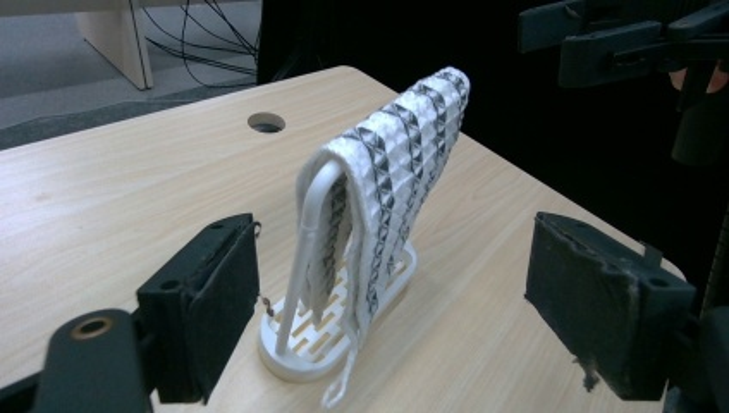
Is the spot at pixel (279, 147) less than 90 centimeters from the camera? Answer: Yep
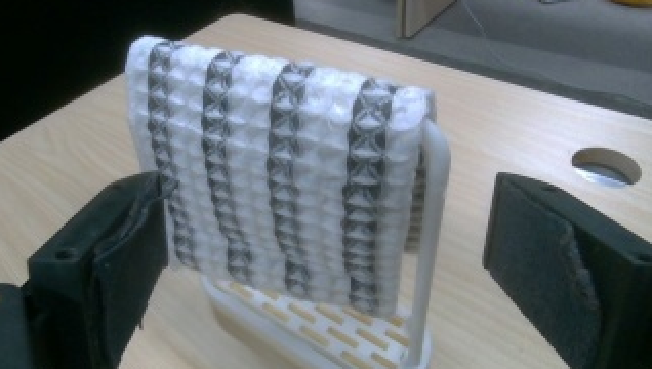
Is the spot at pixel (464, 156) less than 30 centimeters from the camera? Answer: Nope
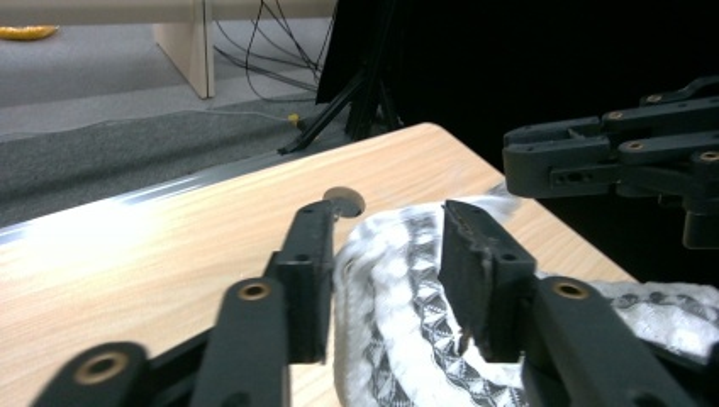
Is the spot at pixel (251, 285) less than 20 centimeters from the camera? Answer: Yep
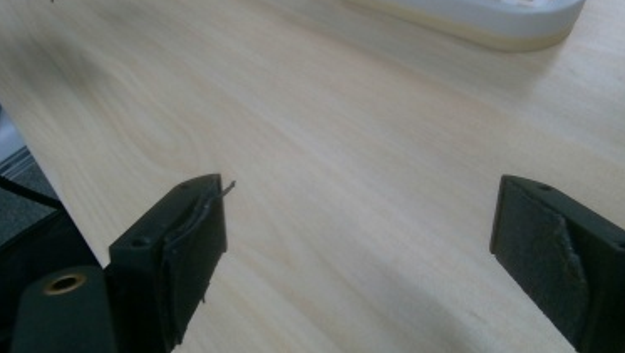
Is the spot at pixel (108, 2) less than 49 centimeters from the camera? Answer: Yep
